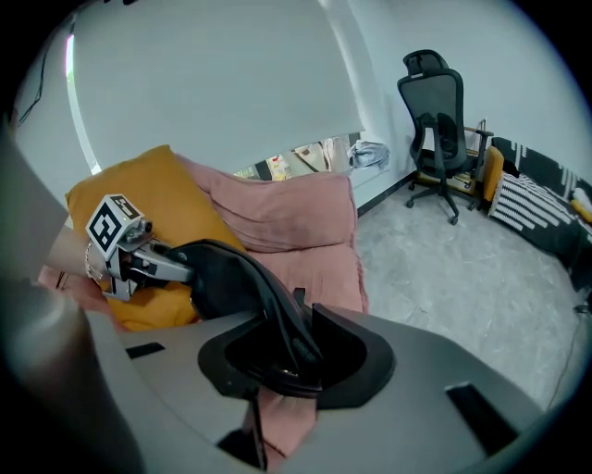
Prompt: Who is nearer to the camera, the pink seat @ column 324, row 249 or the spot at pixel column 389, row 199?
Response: the pink seat @ column 324, row 249

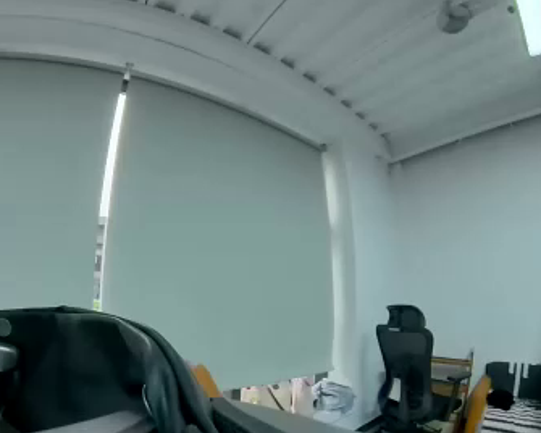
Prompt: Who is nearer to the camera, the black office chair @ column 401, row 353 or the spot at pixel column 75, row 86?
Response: the spot at pixel column 75, row 86

